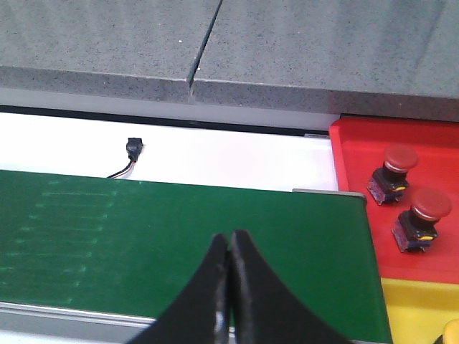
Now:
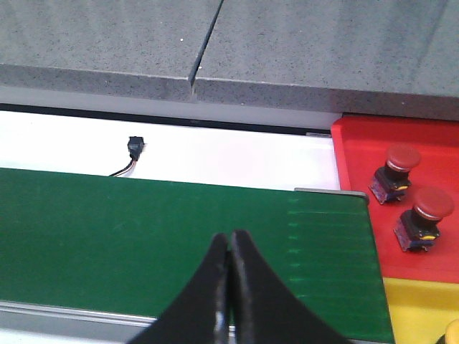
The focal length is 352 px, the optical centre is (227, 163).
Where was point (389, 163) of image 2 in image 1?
[387, 163]
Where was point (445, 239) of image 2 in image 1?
[443, 240]
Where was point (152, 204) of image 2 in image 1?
[151, 205]
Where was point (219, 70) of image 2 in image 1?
[217, 72]
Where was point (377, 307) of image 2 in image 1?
[375, 308]
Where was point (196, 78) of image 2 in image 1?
[195, 79]
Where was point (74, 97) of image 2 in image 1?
[72, 98]
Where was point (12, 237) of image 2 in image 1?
[11, 239]
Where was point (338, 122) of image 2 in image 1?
[336, 124]
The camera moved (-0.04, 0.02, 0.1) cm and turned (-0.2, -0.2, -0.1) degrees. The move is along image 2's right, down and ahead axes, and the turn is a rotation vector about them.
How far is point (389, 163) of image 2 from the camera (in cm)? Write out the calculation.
In image 1: (387, 163)
Lens distortion: small
Without the rotation = (387, 163) rotated by (0.2, 0.2, 0.1) degrees = (388, 162)
Shift in x = 388 − 389 = -1 px, too small to triangulate
Estimated depth ≈ 41.5 cm
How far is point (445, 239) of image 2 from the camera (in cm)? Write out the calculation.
In image 1: (443, 240)
Lens distortion: small
Without the rotation = (443, 240) rotated by (0.2, 0.2, 0.1) degrees = (444, 239)
Shift in x = 444 − 445 = -1 px, too small to triangulate
Estimated depth ≈ 41.8 cm
